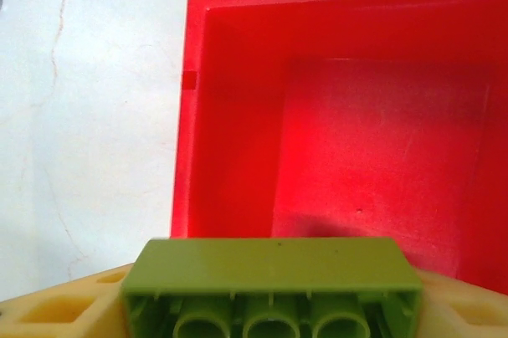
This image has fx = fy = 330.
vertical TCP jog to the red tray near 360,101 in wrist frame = 2.4 centimeters up
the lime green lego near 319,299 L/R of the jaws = right
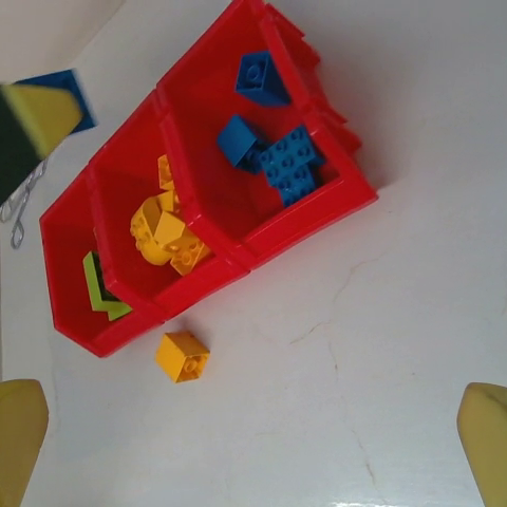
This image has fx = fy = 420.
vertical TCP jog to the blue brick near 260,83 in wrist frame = 4.3 centimeters up
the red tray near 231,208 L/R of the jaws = left
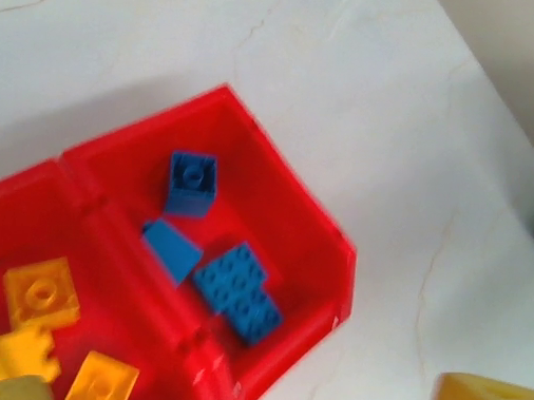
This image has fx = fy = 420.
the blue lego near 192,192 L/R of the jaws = left
